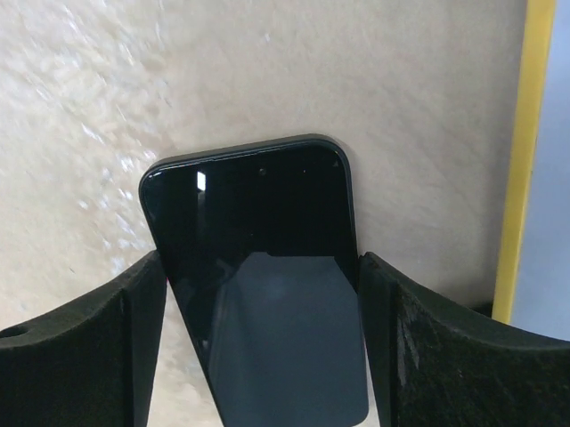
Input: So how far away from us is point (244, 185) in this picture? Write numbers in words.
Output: Five inches
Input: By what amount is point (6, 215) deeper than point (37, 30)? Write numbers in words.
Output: One inch
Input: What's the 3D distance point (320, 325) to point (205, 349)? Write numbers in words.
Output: Two inches
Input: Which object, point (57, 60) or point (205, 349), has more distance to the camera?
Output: Point (205, 349)
